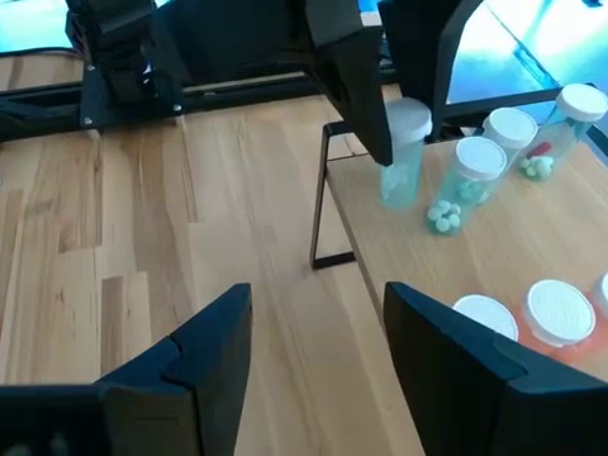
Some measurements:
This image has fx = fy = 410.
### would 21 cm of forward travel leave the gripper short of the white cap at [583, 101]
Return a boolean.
false

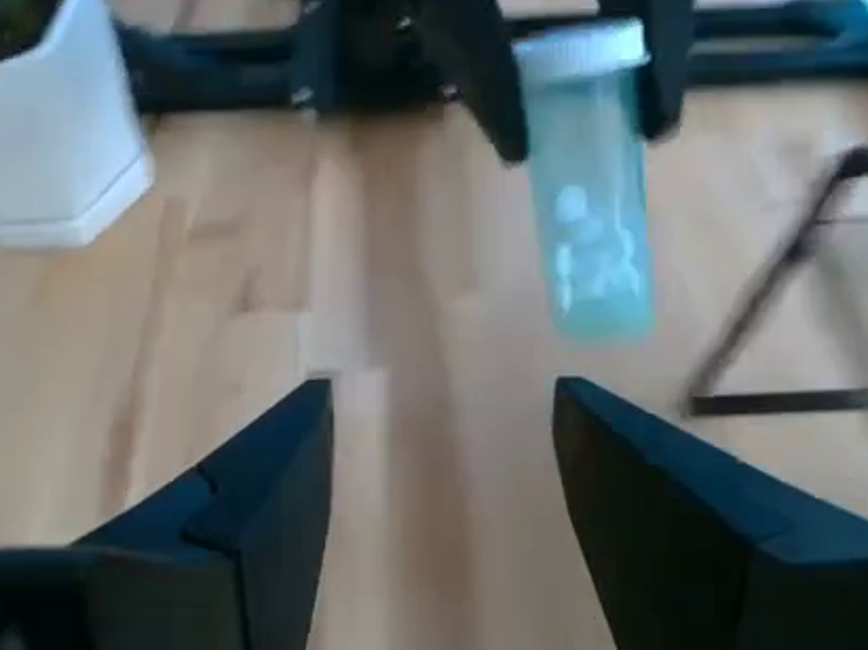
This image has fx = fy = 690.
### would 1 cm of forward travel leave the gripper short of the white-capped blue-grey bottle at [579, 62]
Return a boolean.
true

